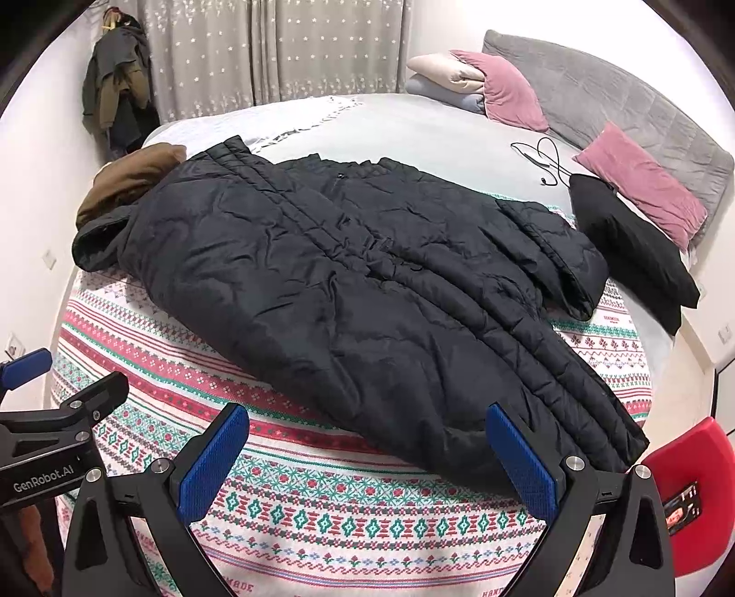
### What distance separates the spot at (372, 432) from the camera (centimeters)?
16.9 cm.

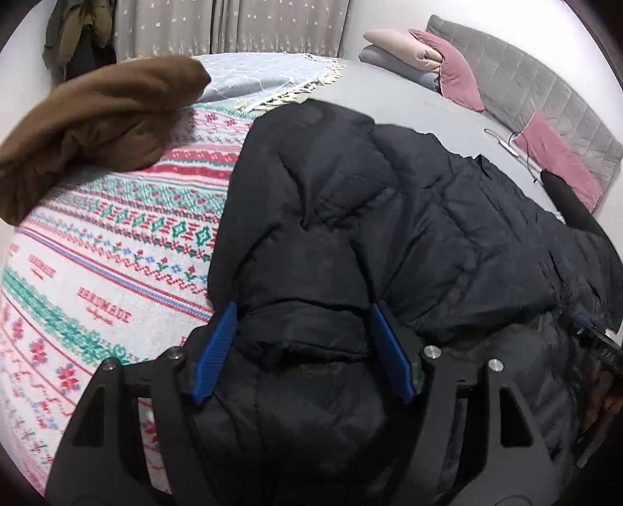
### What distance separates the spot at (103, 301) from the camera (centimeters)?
9.5 cm.

